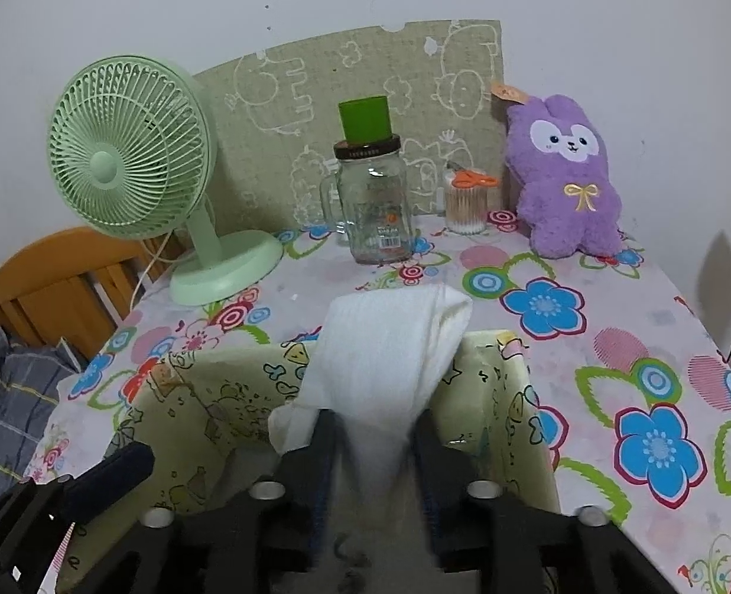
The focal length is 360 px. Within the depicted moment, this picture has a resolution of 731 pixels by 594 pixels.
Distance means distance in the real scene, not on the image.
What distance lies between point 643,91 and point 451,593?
630 millimetres

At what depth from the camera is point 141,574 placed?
0.04 meters

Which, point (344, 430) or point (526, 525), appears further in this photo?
point (344, 430)

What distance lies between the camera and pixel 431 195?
513 mm

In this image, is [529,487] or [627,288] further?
[627,288]

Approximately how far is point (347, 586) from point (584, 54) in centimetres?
61.6

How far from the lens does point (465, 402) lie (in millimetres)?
175

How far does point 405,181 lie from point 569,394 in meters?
0.27

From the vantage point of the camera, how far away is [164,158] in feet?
0.96

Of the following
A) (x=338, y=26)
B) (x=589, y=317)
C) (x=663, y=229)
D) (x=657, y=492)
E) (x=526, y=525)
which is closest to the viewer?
(x=526, y=525)

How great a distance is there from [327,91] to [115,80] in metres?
0.28

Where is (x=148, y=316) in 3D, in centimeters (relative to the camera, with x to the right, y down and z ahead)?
(-29.4, 2.1, 43.2)

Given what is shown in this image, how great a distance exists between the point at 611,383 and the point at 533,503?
0.595ft

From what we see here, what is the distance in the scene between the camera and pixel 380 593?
5.52 inches

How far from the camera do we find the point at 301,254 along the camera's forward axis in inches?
19.03

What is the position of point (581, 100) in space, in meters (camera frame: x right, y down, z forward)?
(0.299, -0.285, 0.392)

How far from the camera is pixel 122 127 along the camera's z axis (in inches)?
10.28

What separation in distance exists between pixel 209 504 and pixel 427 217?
17.57 inches

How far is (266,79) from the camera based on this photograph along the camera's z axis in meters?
0.43

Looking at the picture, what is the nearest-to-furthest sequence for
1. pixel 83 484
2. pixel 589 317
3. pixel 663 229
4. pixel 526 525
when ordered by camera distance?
pixel 526 525 → pixel 83 484 → pixel 589 317 → pixel 663 229

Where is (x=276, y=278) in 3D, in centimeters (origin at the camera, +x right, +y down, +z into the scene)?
(-10.9, -2.3, 44.0)

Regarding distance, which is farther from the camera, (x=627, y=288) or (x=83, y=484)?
(x=627, y=288)

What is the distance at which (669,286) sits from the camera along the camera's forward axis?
30.1 cm
